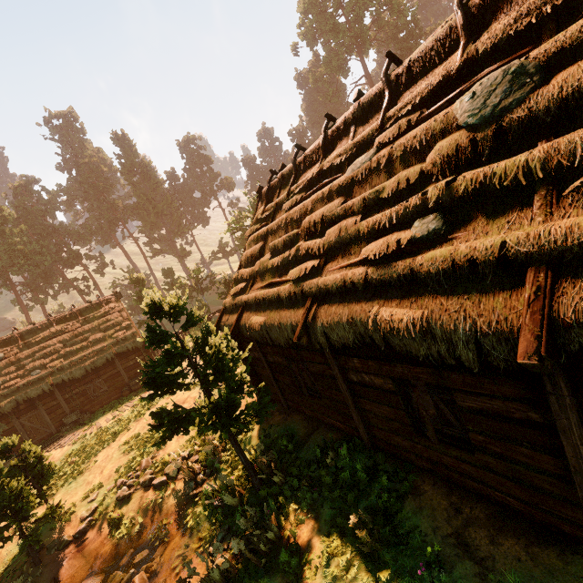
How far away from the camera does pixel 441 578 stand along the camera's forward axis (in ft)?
13.3

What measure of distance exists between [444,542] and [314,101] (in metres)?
74.9

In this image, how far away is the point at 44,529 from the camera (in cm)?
1084

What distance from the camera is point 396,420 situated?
581cm

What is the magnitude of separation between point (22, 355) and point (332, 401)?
24.8 metres

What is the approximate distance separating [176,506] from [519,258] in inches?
473

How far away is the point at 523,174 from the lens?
11.2 ft

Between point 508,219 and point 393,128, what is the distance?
334 cm

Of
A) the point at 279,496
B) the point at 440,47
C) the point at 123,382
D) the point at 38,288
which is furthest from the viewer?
the point at 38,288

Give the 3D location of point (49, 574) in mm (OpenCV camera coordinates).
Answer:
(-7655, 8953, 9227)

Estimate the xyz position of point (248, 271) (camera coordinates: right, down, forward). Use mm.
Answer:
(-1547, -733, 10422)

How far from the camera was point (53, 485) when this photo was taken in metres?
13.9

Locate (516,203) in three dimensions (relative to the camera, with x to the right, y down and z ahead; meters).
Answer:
(2.66, -1.04, 3.46)

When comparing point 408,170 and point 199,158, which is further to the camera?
point 199,158

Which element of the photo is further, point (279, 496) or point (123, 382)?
point (123, 382)

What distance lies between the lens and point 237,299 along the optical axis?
10180mm

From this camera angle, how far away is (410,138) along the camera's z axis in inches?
206

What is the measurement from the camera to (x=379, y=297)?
4.72 meters

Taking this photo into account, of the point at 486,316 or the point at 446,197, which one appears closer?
the point at 486,316

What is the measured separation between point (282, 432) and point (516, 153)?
8.86 meters

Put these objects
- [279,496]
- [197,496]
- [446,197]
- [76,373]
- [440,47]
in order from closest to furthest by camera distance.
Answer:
[446,197], [440,47], [279,496], [197,496], [76,373]

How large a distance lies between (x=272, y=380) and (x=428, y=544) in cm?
630

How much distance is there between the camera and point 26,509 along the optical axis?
29.6ft
